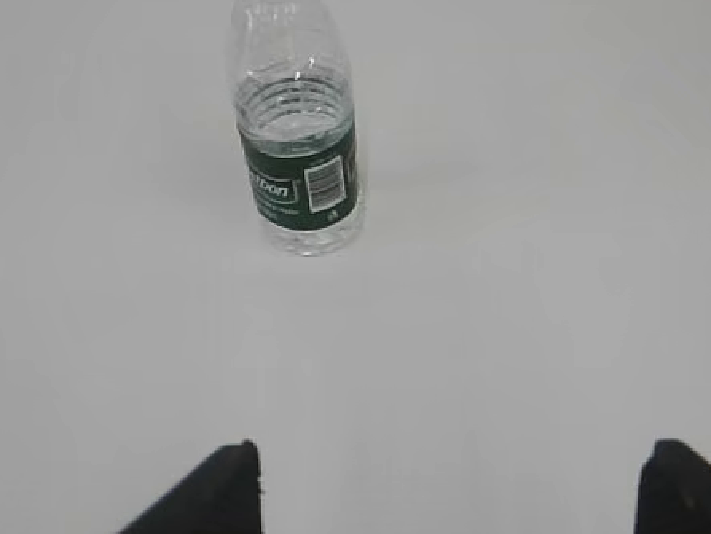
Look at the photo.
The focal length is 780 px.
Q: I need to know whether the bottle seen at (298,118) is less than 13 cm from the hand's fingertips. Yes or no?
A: No
